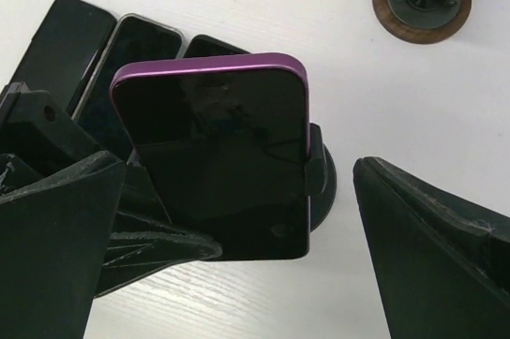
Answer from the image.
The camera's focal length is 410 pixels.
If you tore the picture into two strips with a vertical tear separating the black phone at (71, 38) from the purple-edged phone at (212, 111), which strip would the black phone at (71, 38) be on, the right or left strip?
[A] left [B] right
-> [A]
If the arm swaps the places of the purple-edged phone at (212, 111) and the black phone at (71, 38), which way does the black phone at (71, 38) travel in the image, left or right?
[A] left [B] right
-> [B]
